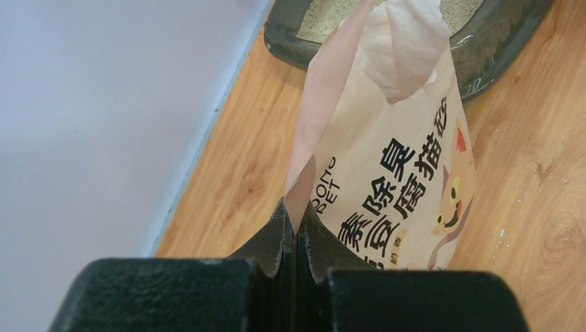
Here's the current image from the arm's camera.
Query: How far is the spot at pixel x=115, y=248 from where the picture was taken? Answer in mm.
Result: About 559 millimeters
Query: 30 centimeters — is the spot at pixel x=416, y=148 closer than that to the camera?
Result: Yes
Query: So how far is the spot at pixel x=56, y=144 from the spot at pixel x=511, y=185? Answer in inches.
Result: About 23.6 inches
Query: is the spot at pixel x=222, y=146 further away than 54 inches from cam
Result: No
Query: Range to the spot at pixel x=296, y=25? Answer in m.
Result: About 0.442 meters
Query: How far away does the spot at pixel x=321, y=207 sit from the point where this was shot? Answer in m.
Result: About 0.147 meters
